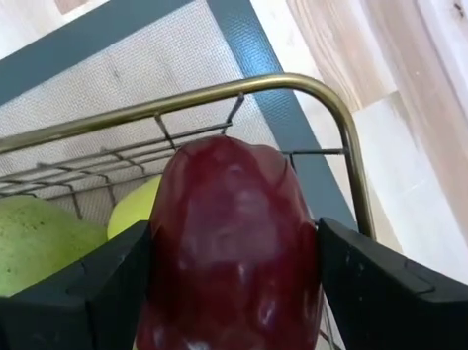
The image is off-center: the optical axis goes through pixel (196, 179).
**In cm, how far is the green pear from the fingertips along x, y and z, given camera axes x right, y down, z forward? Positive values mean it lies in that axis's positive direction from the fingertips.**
-10.1, 1.4, 4.3

